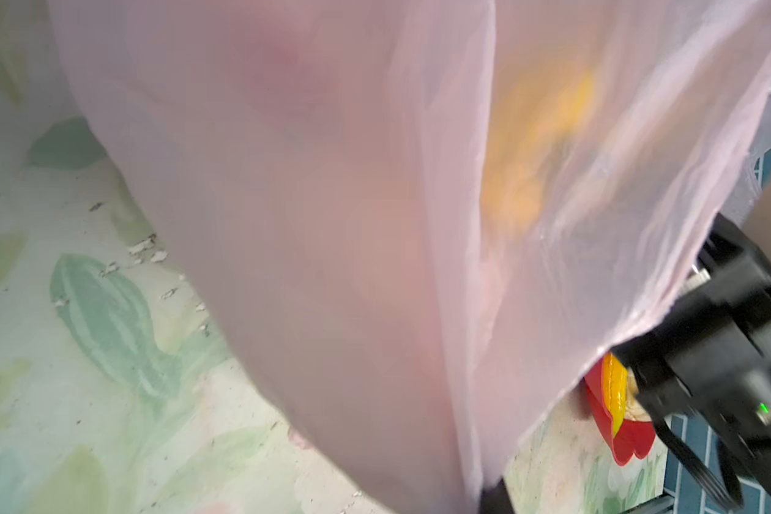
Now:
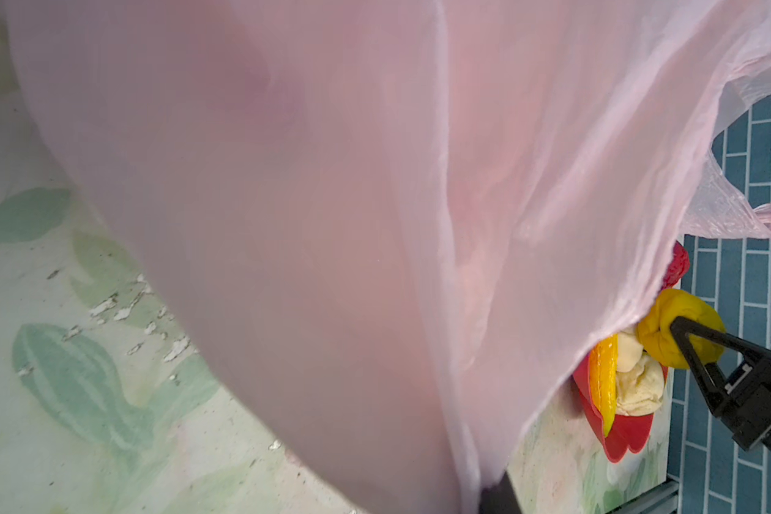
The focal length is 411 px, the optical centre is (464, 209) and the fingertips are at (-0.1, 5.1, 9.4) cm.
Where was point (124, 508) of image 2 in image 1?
[147, 456]
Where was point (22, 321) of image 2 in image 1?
[63, 251]
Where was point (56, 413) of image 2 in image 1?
[88, 349]
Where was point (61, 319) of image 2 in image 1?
[100, 254]
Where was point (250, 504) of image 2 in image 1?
[268, 467]
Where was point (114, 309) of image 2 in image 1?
[152, 250]
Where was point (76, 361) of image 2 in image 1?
[112, 299]
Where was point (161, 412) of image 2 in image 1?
[190, 362]
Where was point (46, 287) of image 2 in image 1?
[88, 219]
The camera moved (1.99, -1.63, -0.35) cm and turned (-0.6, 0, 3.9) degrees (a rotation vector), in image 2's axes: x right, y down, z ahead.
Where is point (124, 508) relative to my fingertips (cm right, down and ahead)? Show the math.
Match in image 1: (147, 456)
Lens distortion: small
With the camera's turn undone = (147, 456) rotated by (0.6, 0, -3.9) degrees = (166, 471)
Parallax in x = 166 - 124 = 42 px
Pixels from centre = 166 - 464 = -298 px
Depth = (focal length · move right - pixels from centre · move ahead) / parallax = (411 · 1.99 - (-298) · (-0.35)) / 42 = (817.89 - 104.3) / 42 = 713.59 / 42 = 17.0 cm
Right of the camera ≈ -14.1 cm
Down from the camera ≈ 11.5 cm
Offset = (right, down, depth) - fingertips = (-14.1, 11.5, 17.0) - (-0.1, 5.1, 9.4) = (-14.0, 6.4, 7.6) cm
Would the fingertips close on that exact spot? no
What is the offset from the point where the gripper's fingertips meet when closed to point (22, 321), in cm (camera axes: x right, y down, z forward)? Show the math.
Match in image 1: (63, 251)
Lens distortion: small, but non-square pixels can throw off triangulation
Depth by eye ≈ 15.1 cm
Right of the camera ≈ -16.2 cm
Down from the camera ≈ 3.7 cm
Offset = (right, down, depth) - fingertips = (-16.2, 3.7, 15.1) - (-0.1, 5.1, 9.4) = (-16.1, -1.4, 5.7) cm
Would the fingertips close on that exact spot? no
